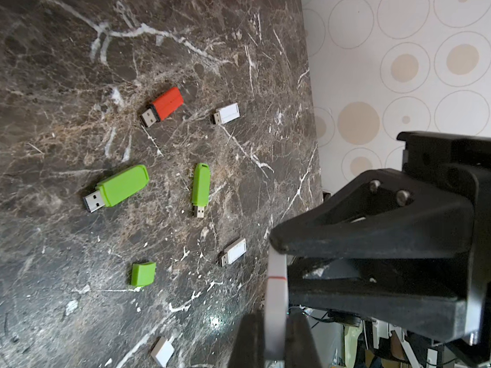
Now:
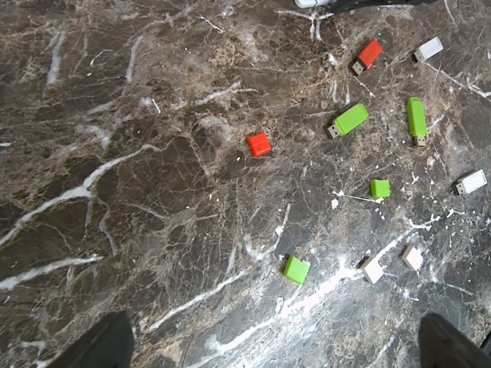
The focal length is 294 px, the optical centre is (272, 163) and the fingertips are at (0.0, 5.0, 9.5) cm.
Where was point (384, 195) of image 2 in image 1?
[145, 282]
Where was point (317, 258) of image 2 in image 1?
out of view
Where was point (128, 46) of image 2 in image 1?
out of view
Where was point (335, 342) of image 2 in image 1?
out of view
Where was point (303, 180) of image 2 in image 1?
[21, 279]
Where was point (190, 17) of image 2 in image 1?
out of view
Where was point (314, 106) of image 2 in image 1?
[71, 160]
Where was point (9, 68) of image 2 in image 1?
out of view
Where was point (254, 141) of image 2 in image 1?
out of view
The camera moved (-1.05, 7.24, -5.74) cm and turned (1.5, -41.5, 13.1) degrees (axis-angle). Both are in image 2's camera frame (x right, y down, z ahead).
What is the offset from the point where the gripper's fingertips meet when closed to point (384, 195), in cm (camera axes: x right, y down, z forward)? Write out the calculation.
Same point in image 1: (145, 282)
Lens distortion: small
Without the rotation = (145, 282) rotated by (-1.5, 41.5, -13.1) degrees = (399, 291)
Shift in y = 291 − 195 = 96 px
Pixels from centre = 291 − 163 = 128 px
Depth = (focal length × move down − pixels from centre × move ahead) ÷ shift = (294 × 7.24 − 128 × (-5.74)) ÷ 96 = (2128.56 − (-734.72)) ÷ 96 = 2863.28 ÷ 96 = 29.8 cm
Right of the camera ≈ 11.4 cm
Down from the camera ≈ 3.1 cm
Offset = (right, down, depth) − fingertips = (11.4, 3.1, 29.8) − (0.0, 5.0, 9.5) = (11.4, -1.9, 20.3) cm
Would the fingertips close on that exact spot? no
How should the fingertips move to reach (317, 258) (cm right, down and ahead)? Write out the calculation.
Same point in image 1: out of view, so can't triangulate
Depth ≈ 27.3 cm
Right of the camera ≈ 4.2 cm
Down from the camera ≈ 8.3 cm
Offset = (right, down, depth) − fingertips = (4.2, 8.3, 27.3) − (0.0, 5.0, 9.5) = (4.2, 3.3, 17.8) cm
Would the fingertips close on that exact spot? no
